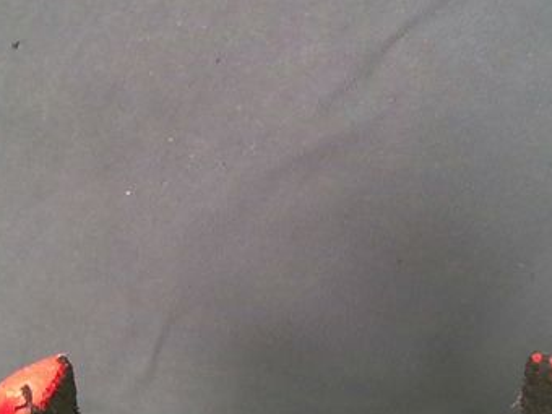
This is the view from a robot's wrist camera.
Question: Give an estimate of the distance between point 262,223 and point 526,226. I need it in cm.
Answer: Approximately 7.8 cm.

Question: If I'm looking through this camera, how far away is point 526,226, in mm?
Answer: Approximately 187 mm.

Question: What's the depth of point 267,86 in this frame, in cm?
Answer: Approximately 18.4 cm.

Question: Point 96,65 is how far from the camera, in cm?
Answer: Approximately 18.6 cm.

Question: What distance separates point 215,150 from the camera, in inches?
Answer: Approximately 7.4 in.

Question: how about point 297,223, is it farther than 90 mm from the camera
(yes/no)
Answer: Yes.

